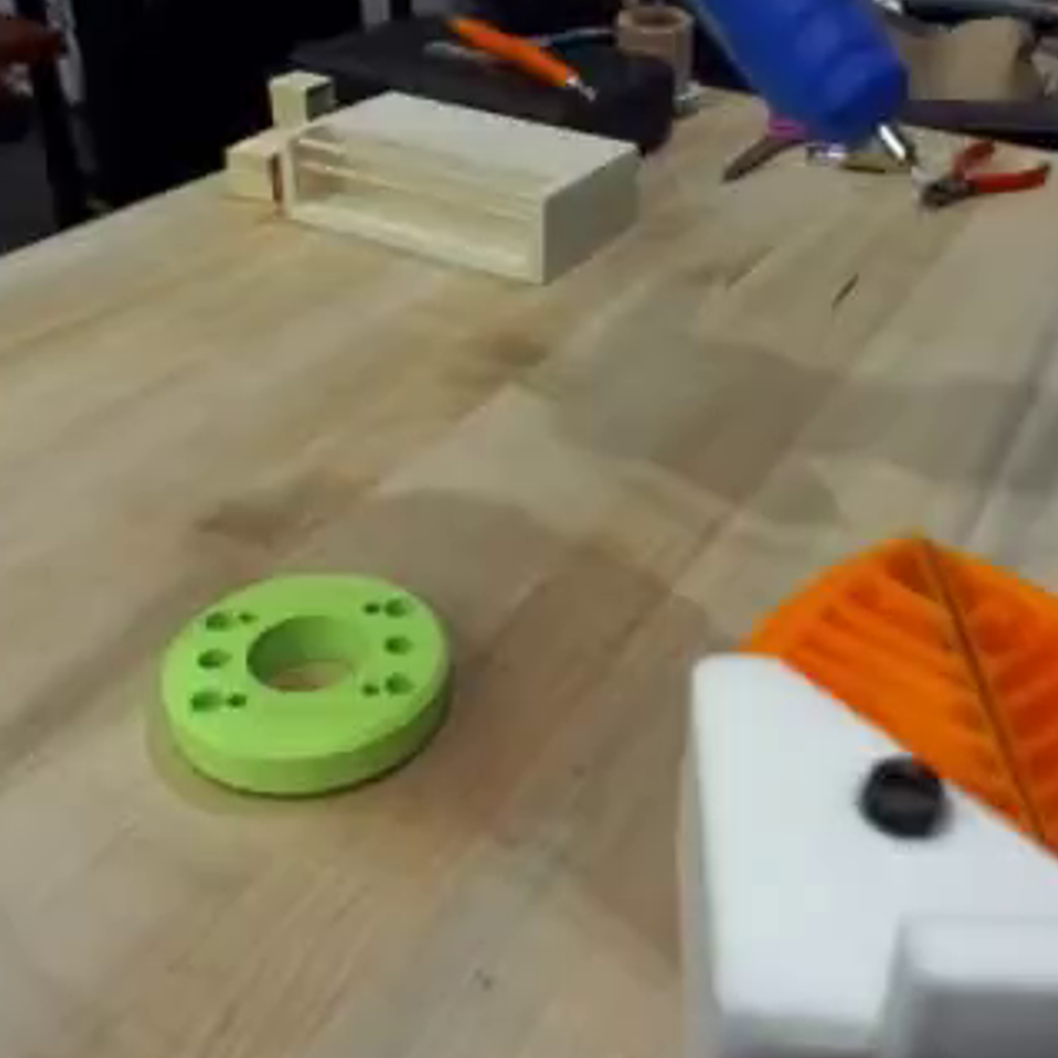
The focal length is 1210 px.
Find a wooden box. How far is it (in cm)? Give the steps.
Position in the image: (500, 194)
Endpoints: (291, 150), (626, 223)
Size in the image = √((626 − 291)² + (223 − 150)²) = 343 px
True size ≈ 20.8 cm
Distance from the camera = focal length × true size / size in the image = 1210 × 20.8 / 343 = 73.4 cm
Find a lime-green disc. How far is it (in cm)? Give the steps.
Position in the image: (301, 677)
Endpoints: (161, 685), (447, 685)
Size in the image = 447 − 161 = 286 px
True size ≈ 8.7 cm
Distance from the camera = focal length × true size / size in the image = 1210 × 8.7 / 286 = 36.8 cm
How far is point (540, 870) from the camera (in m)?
0.346
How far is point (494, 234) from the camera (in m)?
0.691
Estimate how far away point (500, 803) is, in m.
0.366
